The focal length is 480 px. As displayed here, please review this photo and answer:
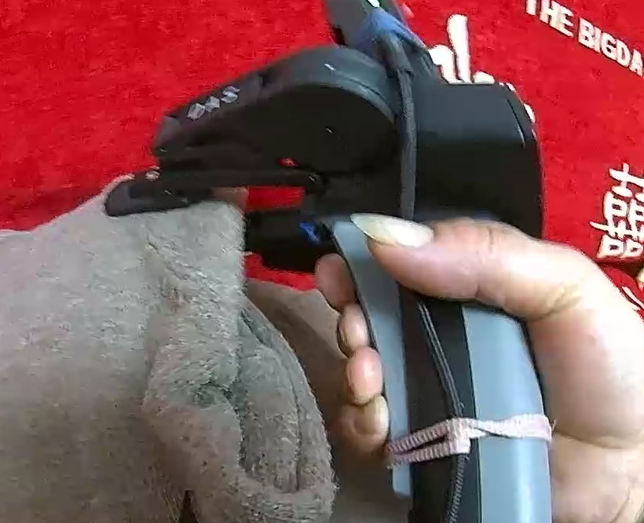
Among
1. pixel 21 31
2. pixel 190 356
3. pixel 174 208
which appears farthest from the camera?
pixel 21 31

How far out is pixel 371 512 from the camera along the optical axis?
0.218 m

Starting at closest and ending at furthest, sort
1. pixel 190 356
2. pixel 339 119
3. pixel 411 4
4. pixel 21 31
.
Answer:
pixel 190 356 < pixel 339 119 < pixel 21 31 < pixel 411 4

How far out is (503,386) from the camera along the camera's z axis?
0.115 meters

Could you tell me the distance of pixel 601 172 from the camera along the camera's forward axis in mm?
583

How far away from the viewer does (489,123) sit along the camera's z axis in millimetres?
118

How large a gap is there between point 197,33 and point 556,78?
0.427m

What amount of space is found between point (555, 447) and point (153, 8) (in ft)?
1.147

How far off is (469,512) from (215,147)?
5.28 inches

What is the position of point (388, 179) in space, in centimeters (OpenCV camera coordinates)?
(2.0, -2.4, 14.0)

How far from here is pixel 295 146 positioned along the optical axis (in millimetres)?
147

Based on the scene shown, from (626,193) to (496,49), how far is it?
1.025ft

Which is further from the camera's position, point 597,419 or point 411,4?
point 411,4

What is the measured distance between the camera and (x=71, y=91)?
295 millimetres

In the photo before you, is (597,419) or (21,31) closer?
(597,419)

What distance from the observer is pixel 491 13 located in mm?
455

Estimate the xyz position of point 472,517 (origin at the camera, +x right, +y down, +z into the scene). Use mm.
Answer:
(39, 58, 101)

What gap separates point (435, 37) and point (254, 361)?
1.345 feet

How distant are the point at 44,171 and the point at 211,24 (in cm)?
16.2

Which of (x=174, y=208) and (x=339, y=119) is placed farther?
(x=174, y=208)

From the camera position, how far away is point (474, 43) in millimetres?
453

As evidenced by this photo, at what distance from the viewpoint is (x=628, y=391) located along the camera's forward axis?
10.9cm

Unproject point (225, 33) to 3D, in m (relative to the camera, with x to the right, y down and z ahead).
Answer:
(-0.062, -0.175, 0.332)
